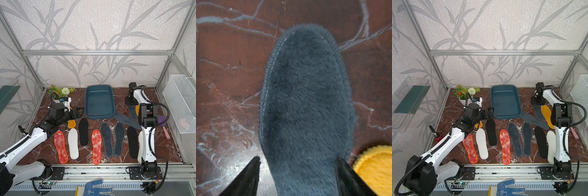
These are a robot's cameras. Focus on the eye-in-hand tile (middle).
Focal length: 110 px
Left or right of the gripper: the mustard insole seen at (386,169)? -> right
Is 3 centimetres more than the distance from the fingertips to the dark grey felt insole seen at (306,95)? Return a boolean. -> false
